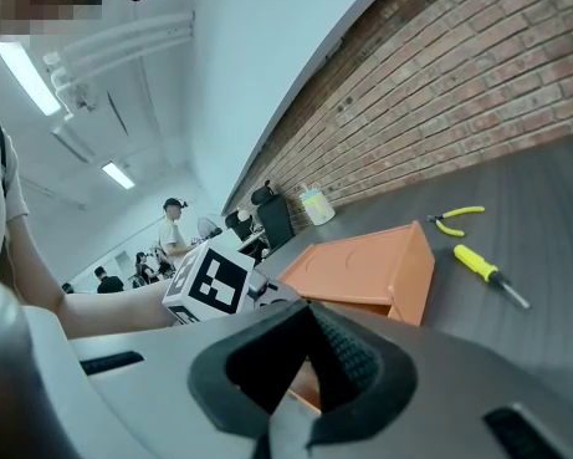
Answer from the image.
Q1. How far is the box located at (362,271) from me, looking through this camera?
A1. About 23.1 centimeters

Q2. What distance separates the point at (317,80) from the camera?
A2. About 75.5 centimeters

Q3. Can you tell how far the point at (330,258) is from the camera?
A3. About 32.5 centimeters

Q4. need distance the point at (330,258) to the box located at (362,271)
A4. About 9.6 centimeters

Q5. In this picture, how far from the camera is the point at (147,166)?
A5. About 338.9 centimeters

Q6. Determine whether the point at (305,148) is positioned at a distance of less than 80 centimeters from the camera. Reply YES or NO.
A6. NO

